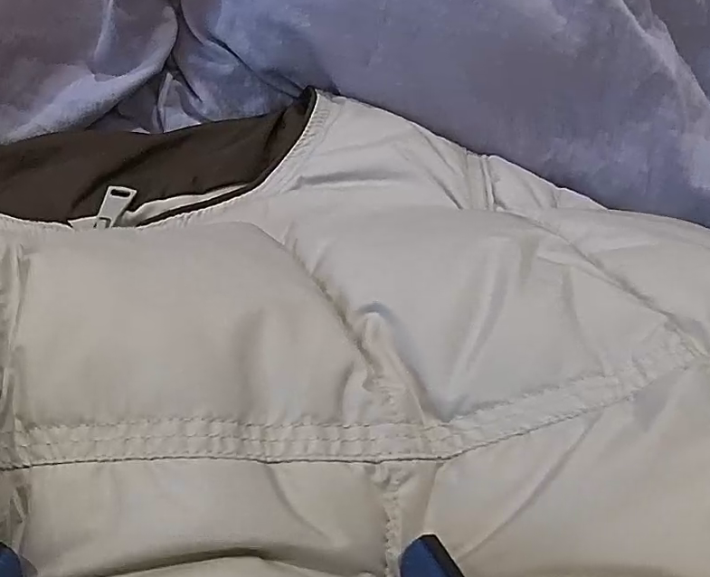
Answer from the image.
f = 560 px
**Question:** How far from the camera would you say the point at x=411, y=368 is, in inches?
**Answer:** about 5.6 inches

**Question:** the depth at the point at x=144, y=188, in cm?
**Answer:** about 21.0 centimetres

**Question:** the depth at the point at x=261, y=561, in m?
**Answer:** about 0.096 metres

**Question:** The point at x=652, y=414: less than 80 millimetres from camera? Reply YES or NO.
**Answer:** NO

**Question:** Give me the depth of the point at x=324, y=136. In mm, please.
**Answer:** about 248 millimetres

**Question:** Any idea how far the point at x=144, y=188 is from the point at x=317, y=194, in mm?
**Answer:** about 69 millimetres

